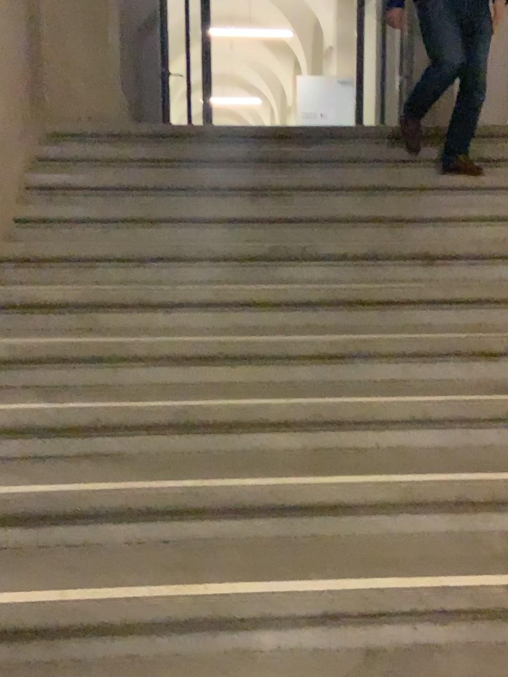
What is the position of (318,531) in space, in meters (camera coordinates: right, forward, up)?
(0.17, 2.27, -0.51)

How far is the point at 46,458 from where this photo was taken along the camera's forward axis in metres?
2.46

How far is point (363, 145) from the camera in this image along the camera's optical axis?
4587 mm

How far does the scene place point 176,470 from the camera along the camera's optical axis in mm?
2452

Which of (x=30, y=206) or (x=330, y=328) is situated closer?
(x=330, y=328)

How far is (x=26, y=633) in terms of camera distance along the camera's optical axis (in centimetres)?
197

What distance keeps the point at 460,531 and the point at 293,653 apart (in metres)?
0.57

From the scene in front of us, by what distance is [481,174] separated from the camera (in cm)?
423

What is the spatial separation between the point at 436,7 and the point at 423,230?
4.01ft

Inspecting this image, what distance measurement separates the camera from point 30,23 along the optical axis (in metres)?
4.16

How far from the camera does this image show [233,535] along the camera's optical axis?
7.38 feet

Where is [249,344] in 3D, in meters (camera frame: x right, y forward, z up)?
(-0.02, 2.97, -0.02)

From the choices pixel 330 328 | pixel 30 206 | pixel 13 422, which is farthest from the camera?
pixel 30 206

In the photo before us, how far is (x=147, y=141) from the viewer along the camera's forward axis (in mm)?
4639

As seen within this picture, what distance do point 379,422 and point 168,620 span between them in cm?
95

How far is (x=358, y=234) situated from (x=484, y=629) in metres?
1.94

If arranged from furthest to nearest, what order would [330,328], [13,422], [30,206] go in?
[30,206] → [330,328] → [13,422]

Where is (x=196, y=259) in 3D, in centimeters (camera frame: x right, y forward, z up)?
(-23, 346, 32)

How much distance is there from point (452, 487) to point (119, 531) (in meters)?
0.92

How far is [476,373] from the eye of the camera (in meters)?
2.81

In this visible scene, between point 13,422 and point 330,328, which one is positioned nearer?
point 13,422

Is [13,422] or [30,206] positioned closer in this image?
[13,422]

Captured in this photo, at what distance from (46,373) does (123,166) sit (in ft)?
5.73
